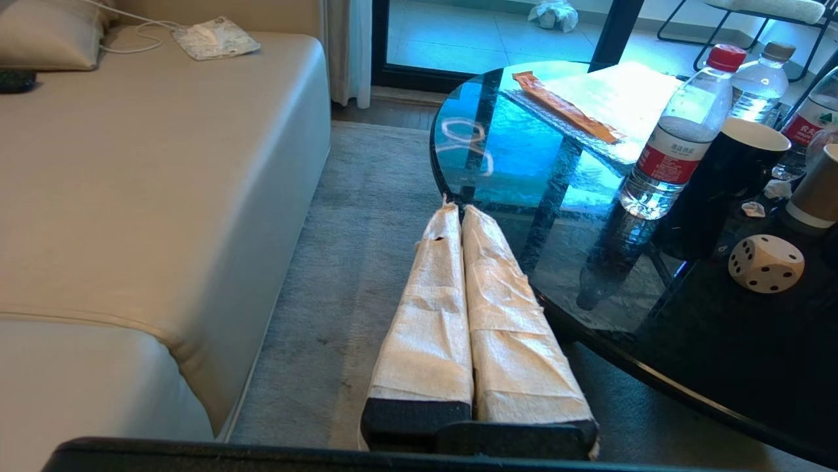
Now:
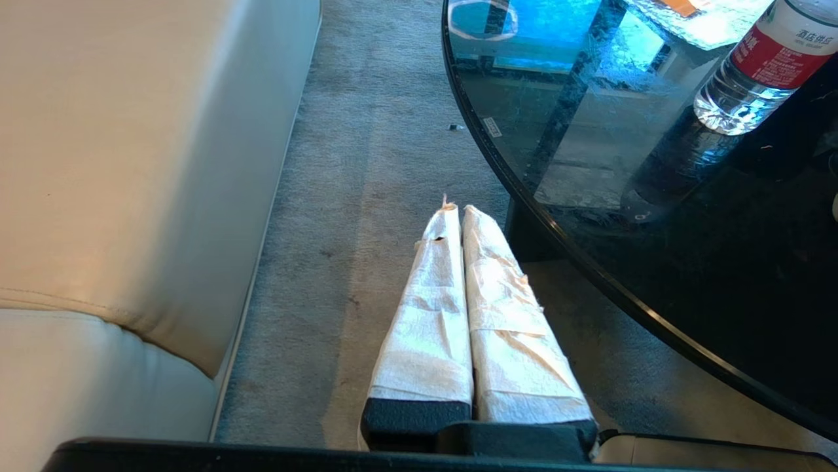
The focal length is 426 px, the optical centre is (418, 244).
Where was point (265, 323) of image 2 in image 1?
[260, 404]
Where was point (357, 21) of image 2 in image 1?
[357, 153]
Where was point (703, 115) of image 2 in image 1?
[627, 206]
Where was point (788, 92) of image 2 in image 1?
[678, 186]
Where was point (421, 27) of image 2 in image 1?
[410, 158]
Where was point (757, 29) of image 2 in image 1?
[647, 145]
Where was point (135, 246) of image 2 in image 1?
[187, 286]
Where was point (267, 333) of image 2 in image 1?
[261, 414]
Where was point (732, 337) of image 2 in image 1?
[660, 356]
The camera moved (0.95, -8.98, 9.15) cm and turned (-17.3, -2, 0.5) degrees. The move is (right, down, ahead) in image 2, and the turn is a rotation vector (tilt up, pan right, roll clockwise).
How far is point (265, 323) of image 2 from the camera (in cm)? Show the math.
In image 1: (260, 404)
Lens distortion: small
Without the rotation = (260, 404) rotated by (17.3, 2, -0.5) degrees = (287, 269)
Parallax in y = 269 - 323 = -54 px
Pixels from centre = 269 - 244 = 25 px
Depth = (focal length * move down - pixels from centre * move ahead) / parallax = (426 * (-8.98) - 25 * 9.15) / (-54) = (-3825.48 - 228.75) / (-54) = -4054.23 / (-54) = 75.1 cm
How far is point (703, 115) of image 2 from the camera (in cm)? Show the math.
In image 1: (627, 206)
Lens distortion: small
Without the rotation = (627, 206) rotated by (17.3, 2, -0.5) degrees = (662, 64)
Parallax in y = 64 - 115 = -51 px
Pixels from centre = 64 - 244 = -180 px
Depth = (focal length * move down - pixels from centre * move ahead) / parallax = (426 * (-8.98) - (-180) * 9.15) / (-51) = (-3825.48 - (-1647)) / (-51) = -2178.48 / (-51) = 42.7 cm
